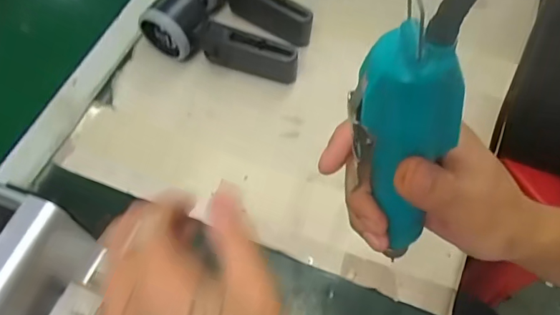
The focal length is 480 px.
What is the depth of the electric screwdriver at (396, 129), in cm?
23.8
